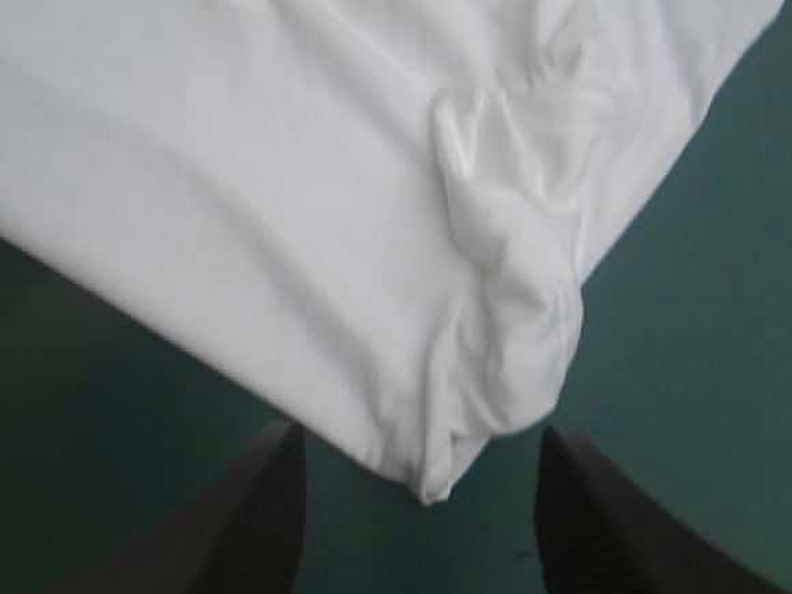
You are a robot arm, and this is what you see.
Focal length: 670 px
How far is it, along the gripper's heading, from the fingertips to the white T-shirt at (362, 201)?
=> 7.7 inches
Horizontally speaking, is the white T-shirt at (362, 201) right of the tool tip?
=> no
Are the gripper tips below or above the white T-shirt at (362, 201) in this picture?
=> below
